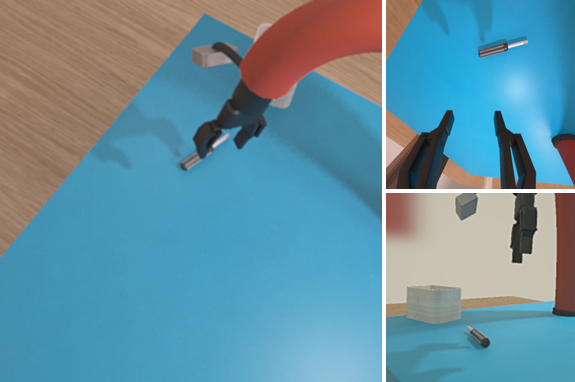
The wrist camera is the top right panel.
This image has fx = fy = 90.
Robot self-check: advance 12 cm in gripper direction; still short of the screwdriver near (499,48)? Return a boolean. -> True
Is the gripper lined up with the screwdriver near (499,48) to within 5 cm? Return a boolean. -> False
